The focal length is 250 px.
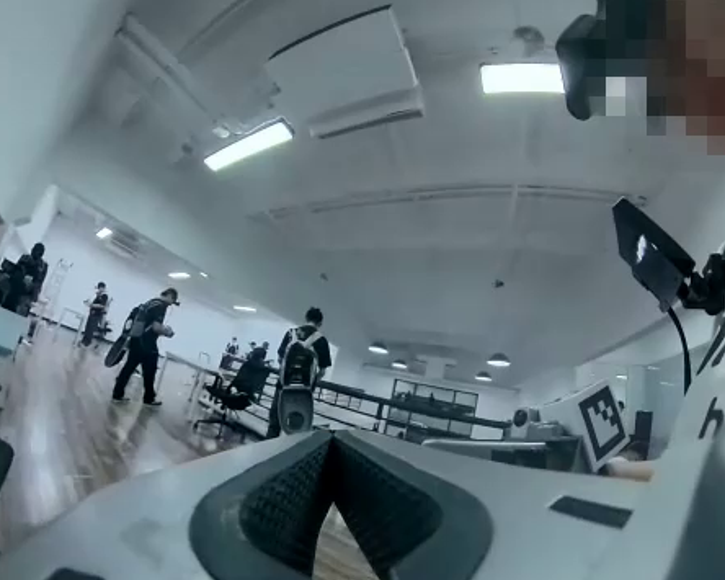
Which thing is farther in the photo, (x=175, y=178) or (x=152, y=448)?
(x=175, y=178)

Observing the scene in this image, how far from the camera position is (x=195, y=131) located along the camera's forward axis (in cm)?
205.3

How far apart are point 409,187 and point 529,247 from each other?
200.4cm

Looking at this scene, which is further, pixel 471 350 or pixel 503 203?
pixel 471 350

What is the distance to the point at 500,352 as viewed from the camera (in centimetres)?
542.6

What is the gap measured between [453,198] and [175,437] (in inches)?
162.21

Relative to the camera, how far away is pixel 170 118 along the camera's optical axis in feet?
6.17

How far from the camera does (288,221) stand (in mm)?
3945

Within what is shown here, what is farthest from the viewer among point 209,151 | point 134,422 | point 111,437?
point 209,151

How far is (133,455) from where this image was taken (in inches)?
46.54

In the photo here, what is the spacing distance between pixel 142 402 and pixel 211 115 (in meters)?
3.47

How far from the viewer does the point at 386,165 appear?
2.66 m

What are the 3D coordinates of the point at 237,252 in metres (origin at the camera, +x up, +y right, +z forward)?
(0.662, -2.070, 3.807)

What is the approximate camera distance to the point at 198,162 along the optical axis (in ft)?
8.88

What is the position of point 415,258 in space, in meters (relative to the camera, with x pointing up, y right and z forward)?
(0.528, 0.900, 4.210)

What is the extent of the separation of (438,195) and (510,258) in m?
1.69

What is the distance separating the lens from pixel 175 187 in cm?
275.9

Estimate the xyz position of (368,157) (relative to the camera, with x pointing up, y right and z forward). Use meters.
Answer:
(1.456, 0.088, 2.592)

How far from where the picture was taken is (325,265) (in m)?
5.01

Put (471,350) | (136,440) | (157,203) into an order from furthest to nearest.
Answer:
(471,350), (157,203), (136,440)

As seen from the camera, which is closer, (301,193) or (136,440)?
(136,440)

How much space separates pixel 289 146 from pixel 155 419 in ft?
11.57

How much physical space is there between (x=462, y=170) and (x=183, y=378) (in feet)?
18.03
